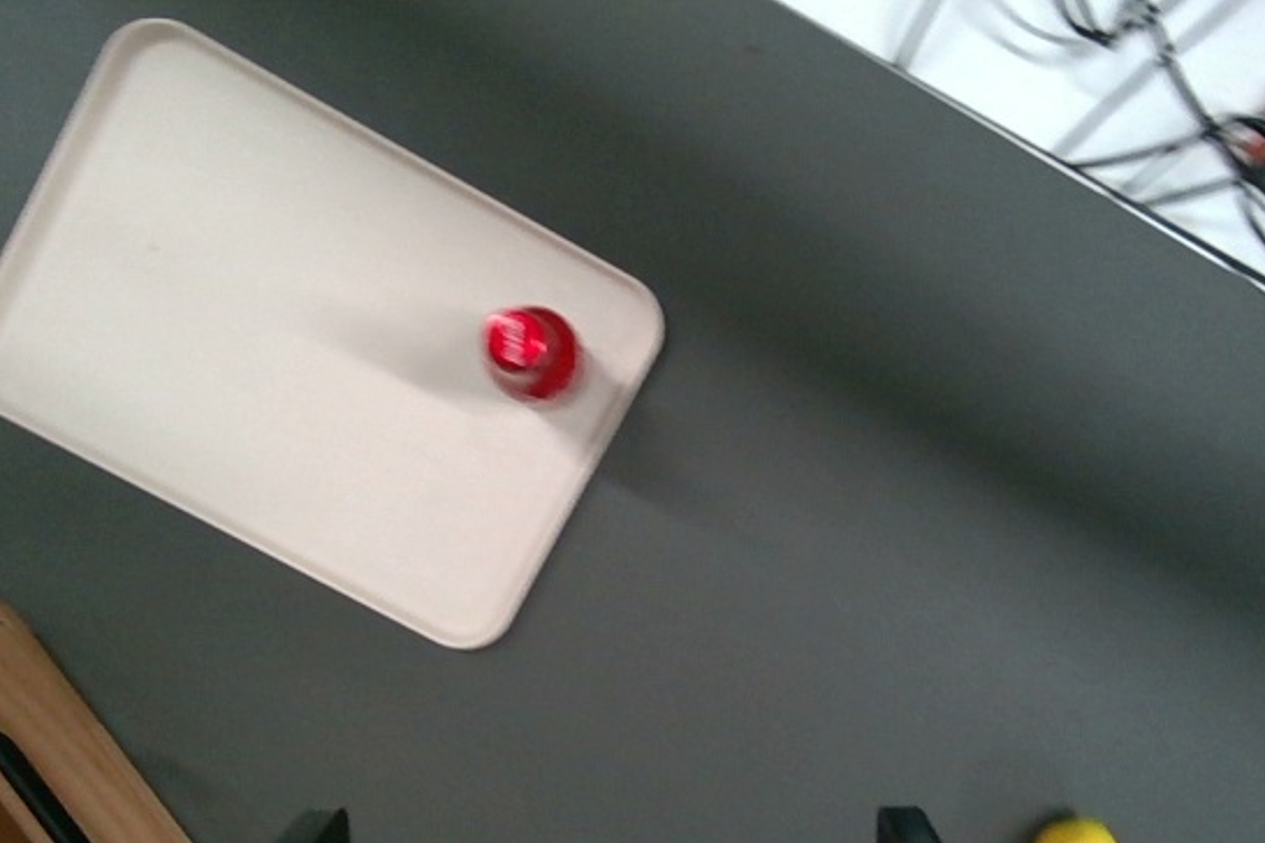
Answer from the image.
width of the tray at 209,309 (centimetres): 26.9
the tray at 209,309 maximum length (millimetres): 392
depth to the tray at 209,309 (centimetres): 56.4
